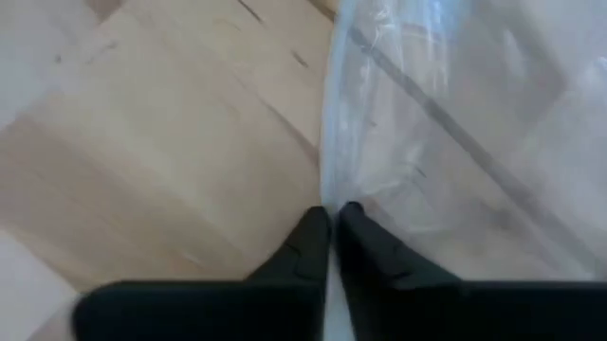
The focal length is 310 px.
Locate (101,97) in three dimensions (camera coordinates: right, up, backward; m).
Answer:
(-0.054, 0.019, -0.082)

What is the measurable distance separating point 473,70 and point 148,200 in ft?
0.351

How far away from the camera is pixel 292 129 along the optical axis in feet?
0.288

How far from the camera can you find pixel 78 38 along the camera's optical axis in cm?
8.2

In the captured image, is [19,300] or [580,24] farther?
[580,24]

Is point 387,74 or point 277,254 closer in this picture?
point 277,254

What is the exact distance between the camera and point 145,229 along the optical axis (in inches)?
3.26

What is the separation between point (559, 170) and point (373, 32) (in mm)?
79

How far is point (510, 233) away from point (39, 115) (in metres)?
0.145

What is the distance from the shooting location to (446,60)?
0.098m

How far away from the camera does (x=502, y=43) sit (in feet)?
0.328

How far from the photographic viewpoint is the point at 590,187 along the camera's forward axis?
10.6 cm

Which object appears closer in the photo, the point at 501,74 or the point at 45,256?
the point at 45,256

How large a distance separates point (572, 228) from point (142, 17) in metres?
0.151

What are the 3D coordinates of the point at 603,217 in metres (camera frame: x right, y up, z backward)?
(0.105, -0.017, -0.106)

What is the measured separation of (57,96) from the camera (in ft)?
0.265

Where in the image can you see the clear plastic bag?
(455, 133)

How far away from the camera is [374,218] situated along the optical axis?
0.097 m
